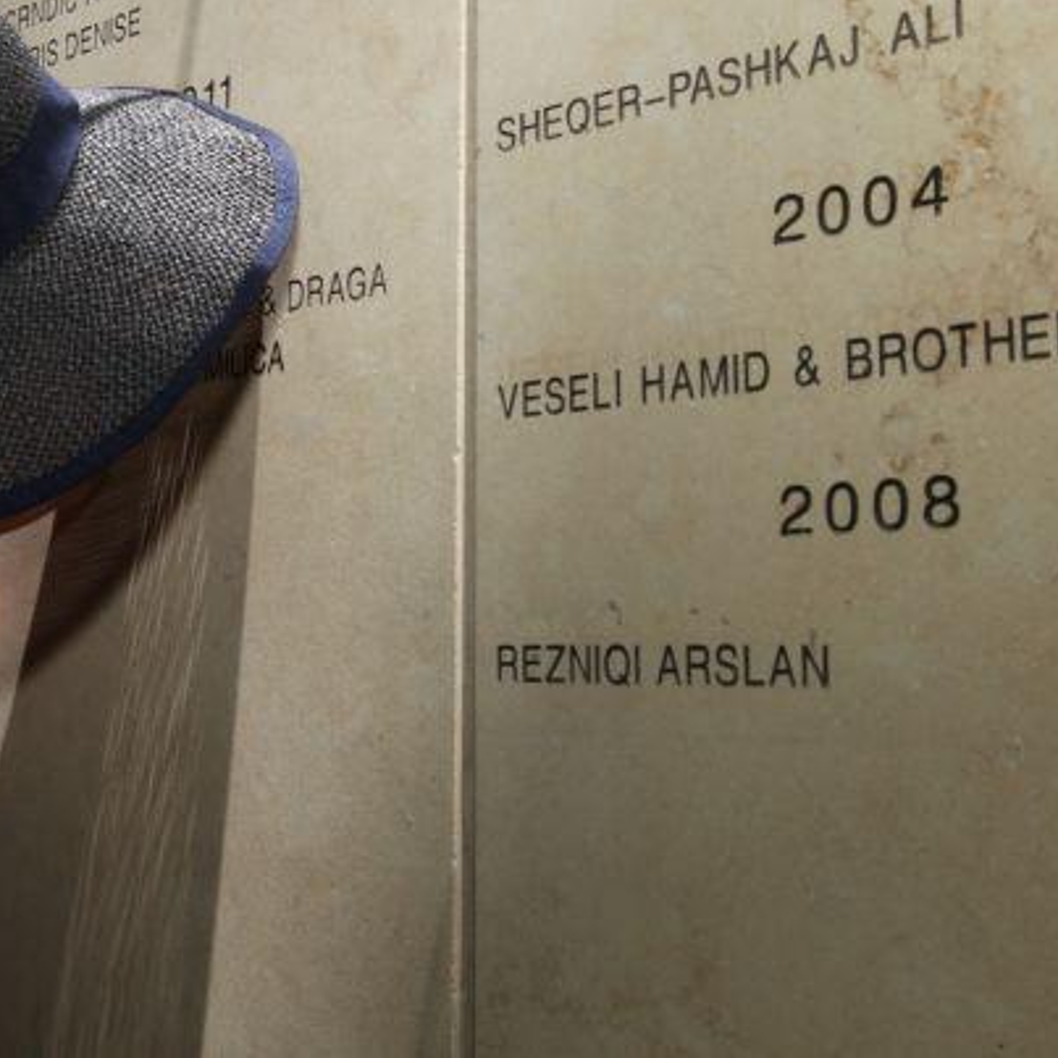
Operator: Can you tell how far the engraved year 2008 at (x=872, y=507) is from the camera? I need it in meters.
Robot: It's 1.382 meters away.
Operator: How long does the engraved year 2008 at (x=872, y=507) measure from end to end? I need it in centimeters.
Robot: Around 8.1 centimeters, longest side.
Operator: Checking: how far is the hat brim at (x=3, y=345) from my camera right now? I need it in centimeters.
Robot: 142.2 centimeters or so.
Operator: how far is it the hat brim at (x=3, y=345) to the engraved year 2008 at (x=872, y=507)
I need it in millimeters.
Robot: About 405 millimeters, straight-line.
